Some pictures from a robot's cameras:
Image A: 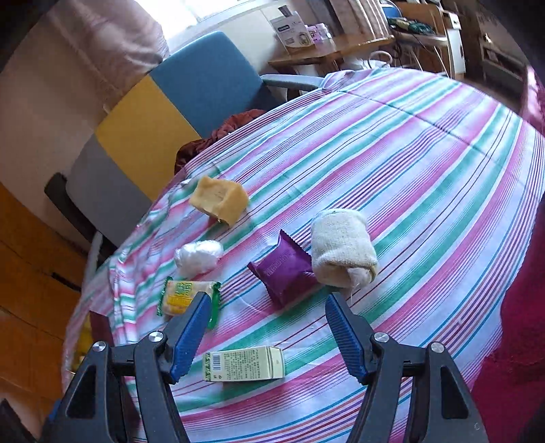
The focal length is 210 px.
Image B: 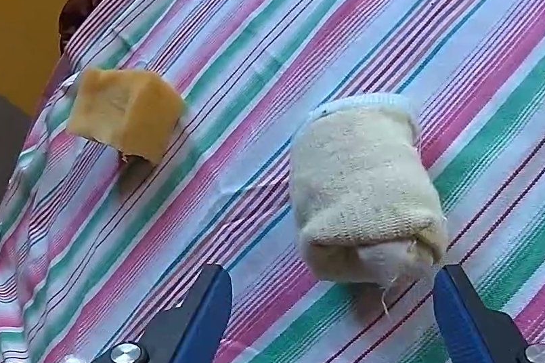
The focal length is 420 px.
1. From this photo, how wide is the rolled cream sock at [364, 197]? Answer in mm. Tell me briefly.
Something like 52 mm.
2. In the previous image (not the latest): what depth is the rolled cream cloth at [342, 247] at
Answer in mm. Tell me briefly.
Somewhere near 159 mm.
